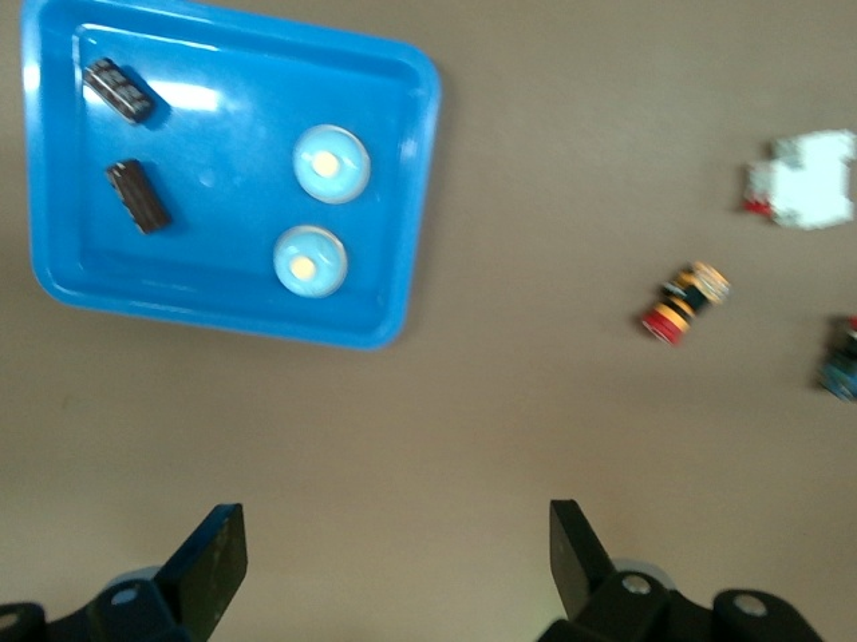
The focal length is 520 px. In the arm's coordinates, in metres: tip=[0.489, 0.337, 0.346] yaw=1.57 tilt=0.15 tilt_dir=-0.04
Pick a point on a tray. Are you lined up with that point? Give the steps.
Tray: pixel (422, 161)
Spot straight below the gripper: (418, 291)
Offset right in the image ≈ 0.006 m
Offset up in the image ≈ 0.119 m
Image right, in the arm's axes = (cos(yaw), sin(yaw)) = (cos(1.57), sin(1.57)) = (0.001, 1.000)
Image up, in the arm's axes = (-sin(yaw), cos(yaw)) = (-1.000, 0.001)
Move = offset right × image right + offset up × image up = 0.006 × (0.001, 1.000) + 0.119 × (-1.000, 0.001) = (-0.119, 0.006) m
Target = tip + move = (0.489, 0.337) + (-0.119, 0.006) = (0.370, 0.343) m
Length of the move = √((-0.119)² + 0.006²) = 0.119 m
Lined up (within 0.02 m)? 0.119 ≥ 0.02, so no
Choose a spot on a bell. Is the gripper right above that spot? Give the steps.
Bell: pixel (330, 161)
Spot straight below the gripper: (418, 291)
Offset right in the image ≈ -0.070 m
Offset up in the image ≈ 0.119 m
Image right, in the arm's axes = (cos(yaw), sin(yaw)) = (cos(1.57), sin(1.57)) = (0.001, 1.000)
Image up, in the arm's axes = (-sin(yaw), cos(yaw)) = (-1.000, 0.001)
Move = offset right × image right + offset up × image up = -0.070 × (0.001, 1.000) + 0.119 × (-1.000, 0.001) = (-0.119, -0.070) m
Target = tip + move = (0.489, 0.337) + (-0.119, -0.070) = (0.370, 0.267) m
Length of the move = √((-0.119)² + (-0.070)²) = 0.138 m
Lined up (within 0.02 m)? 0.138 ≥ 0.02, so no
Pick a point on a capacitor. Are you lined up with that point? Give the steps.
Capacitor: pixel (138, 197)
Spot straight below the gripper: (418, 291)
Offset right in the image ≈ -0.242 m
Offset up in the image ≈ 0.093 m
Image right, in the arm's axes = (cos(yaw), sin(yaw)) = (cos(1.57), sin(1.57)) = (0.001, 1.000)
Image up, in the arm's axes = (-sin(yaw), cos(yaw)) = (-1.000, 0.001)
Move = offset right × image right + offset up × image up = -0.242 × (0.001, 1.000) + 0.093 × (-1.000, 0.001) = (-0.093, -0.242) m
Target = tip + move = (0.489, 0.337) + (-0.093, -0.242) = (0.396, 0.095) m
Length of the move = √((-0.093)² + (-0.242)²) = 0.259 m
Lined up (within 0.02 m)? 0.259 ≥ 0.02, so no
